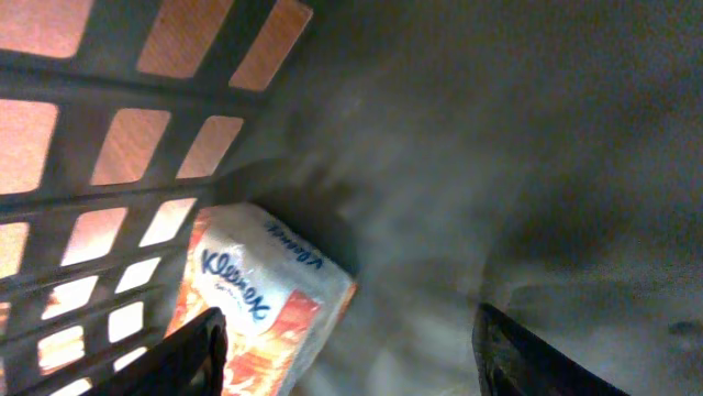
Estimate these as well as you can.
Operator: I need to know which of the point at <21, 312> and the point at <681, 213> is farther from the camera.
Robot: the point at <21, 312>
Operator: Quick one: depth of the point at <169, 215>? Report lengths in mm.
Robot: 121 mm
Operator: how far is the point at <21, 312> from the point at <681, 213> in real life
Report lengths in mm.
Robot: 180 mm
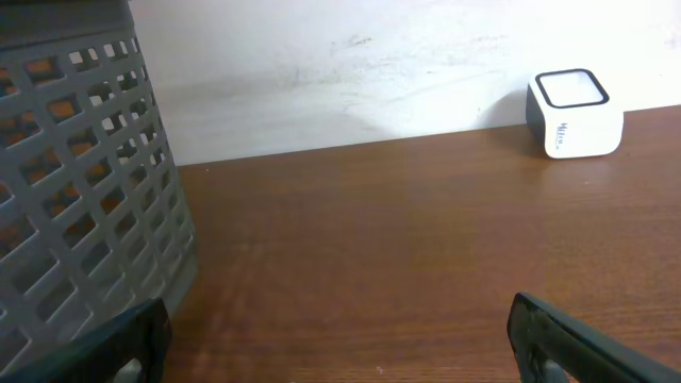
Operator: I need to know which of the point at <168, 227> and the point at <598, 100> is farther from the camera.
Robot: the point at <598, 100>
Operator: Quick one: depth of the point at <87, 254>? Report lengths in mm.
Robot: 224 mm
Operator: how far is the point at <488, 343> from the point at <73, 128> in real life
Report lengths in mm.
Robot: 319 mm
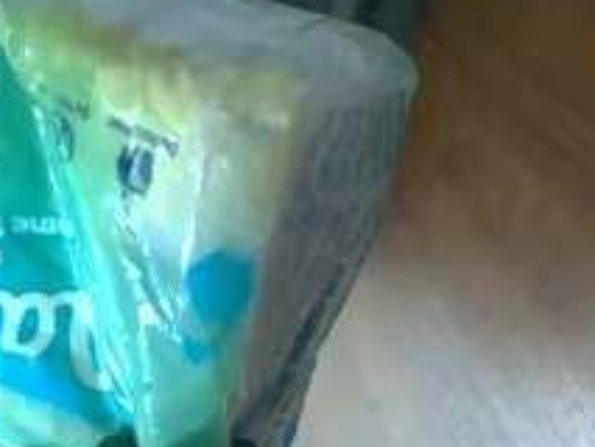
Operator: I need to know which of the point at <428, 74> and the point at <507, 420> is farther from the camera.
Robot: the point at <428, 74>
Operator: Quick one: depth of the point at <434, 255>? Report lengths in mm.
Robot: 542 mm
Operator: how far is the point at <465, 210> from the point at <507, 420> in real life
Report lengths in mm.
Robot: 127 mm
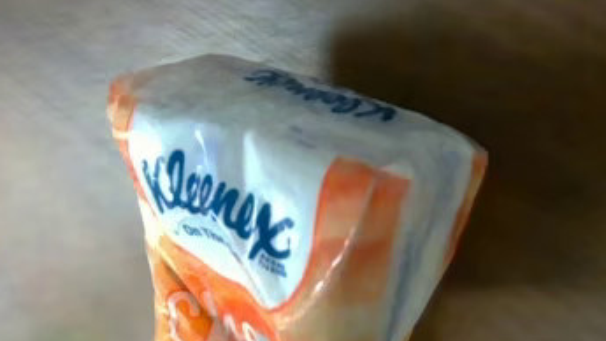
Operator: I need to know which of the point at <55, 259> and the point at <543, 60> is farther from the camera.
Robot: the point at <55, 259>
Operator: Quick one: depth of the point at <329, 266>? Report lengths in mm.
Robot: 71 mm
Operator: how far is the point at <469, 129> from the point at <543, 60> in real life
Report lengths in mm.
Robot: 15 mm
